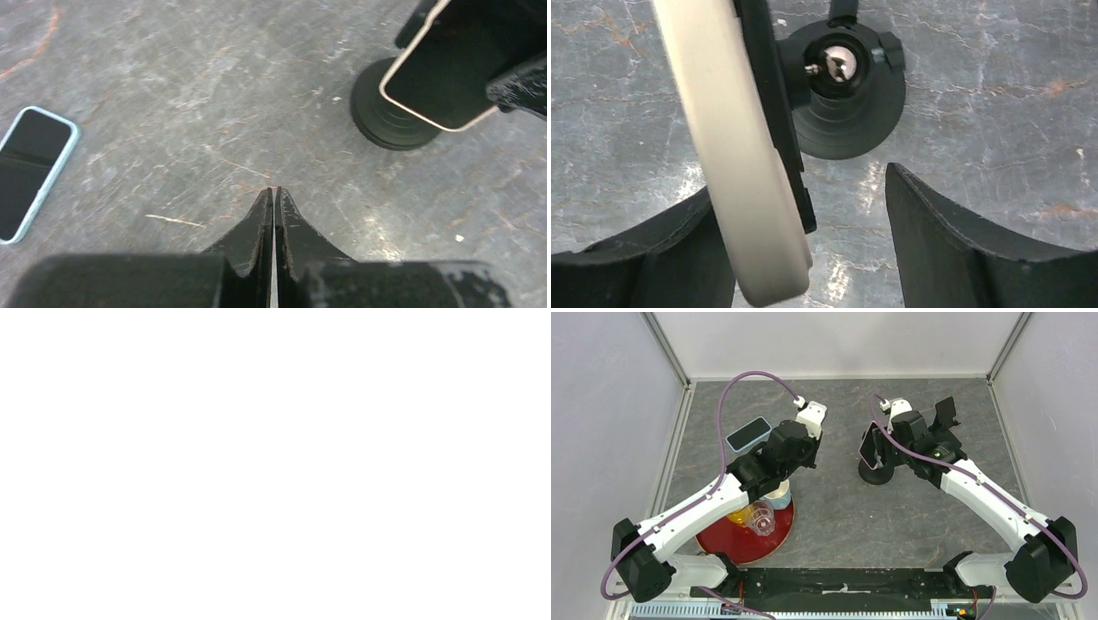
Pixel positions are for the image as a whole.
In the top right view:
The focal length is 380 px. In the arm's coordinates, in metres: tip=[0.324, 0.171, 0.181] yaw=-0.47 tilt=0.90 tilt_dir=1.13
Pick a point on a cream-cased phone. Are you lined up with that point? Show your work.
Cream-cased phone: at (727, 107)
Going straight down, the gripper lands at: (818, 171)
Offset right in the picture ~ -0.014 m
Offset up in the picture ~ 0.020 m
Picture right, in the arm's axes = (cos(yaw), sin(yaw)) = (cos(-0.47), sin(-0.47)) = (0.892, -0.453)
Picture up, in the arm's axes = (-sin(yaw), cos(yaw)) = (0.453, 0.892)
Move = offset right * picture right + offset up * picture up = -0.014 * (0.892, -0.453) + 0.020 * (0.453, 0.892) = (-0.003, 0.024) m
New position = tip + move = (0.324, 0.171) + (-0.003, 0.024) = (0.321, 0.195) m
Distance to move = sqrt((-0.003)**2 + 0.024**2) = 0.024 m
Lined up (within 0.02 m)? 0.024 >= 0.02, so no
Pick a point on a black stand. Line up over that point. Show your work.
Black stand: at (849, 112)
Going straight down, the gripper lands at: (818, 171)
Offset right in the picture ~ 0.019 m
Offset up in the picture ~ 0.030 m
Picture right, in the arm's axes = (cos(yaw), sin(yaw)) = (cos(-0.47), sin(-0.47)) = (0.892, -0.453)
Picture up, in the arm's axes = (-sin(yaw), cos(yaw)) = (0.453, 0.892)
Move = offset right * picture right + offset up * picture up = 0.019 * (0.892, -0.453) + 0.030 * (0.453, 0.892) = (0.031, 0.018) m
New position = tip + move = (0.324, 0.171) + (0.031, 0.018) = (0.355, 0.189) m
Distance to move = sqrt(0.031**2 + 0.018**2) = 0.036 m
Lined up before moving (within 0.02 m)? 0.036 >= 0.02, so no
